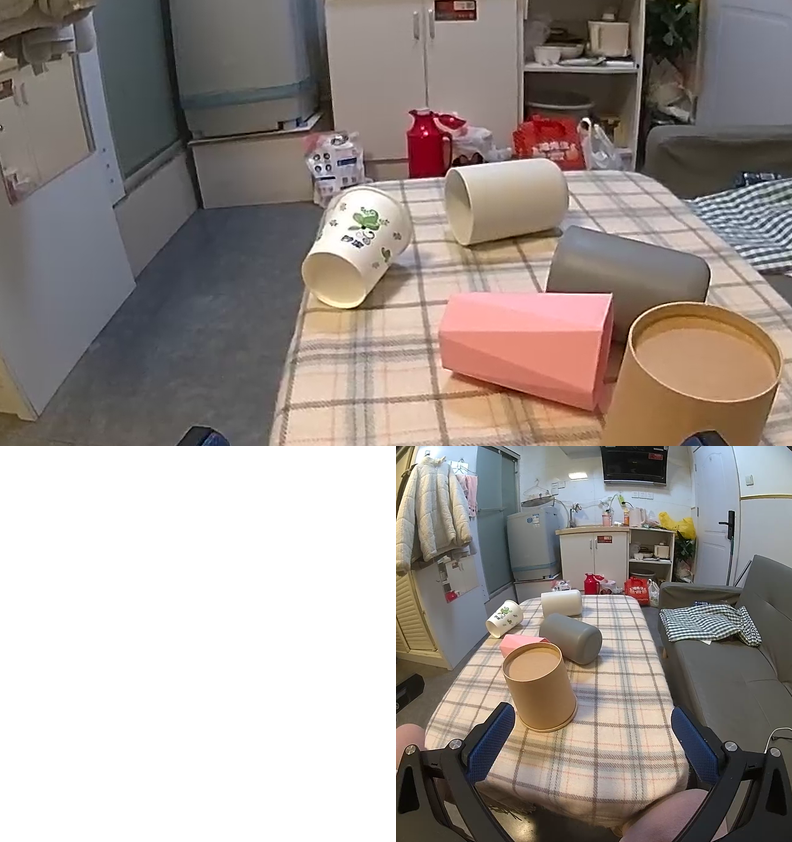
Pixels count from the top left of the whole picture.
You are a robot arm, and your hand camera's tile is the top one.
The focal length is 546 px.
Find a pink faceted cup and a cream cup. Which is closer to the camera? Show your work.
Pink faceted cup: pixel (526, 348), depth ≈ 29.9 cm
Cream cup: pixel (506, 200), depth ≈ 47.3 cm
Comparison: 29.9 < 47.3
Answer: pink faceted cup
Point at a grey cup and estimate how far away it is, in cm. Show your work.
Position in the image: (628, 276)
Endpoints: (613, 340), (638, 240)
Size in pixels = √((638 − 613)² + (340 − 240)²) = 103 px
True size ≈ 6.8 cm
Distance = focal length × true size ÷ size in pixels = 546 × 6.8 ÷ 103 = 36.0 cm
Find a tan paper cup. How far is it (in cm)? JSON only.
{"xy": [686, 417], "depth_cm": 20.0}
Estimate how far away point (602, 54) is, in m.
1.985
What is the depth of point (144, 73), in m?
1.574
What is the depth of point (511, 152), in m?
1.968
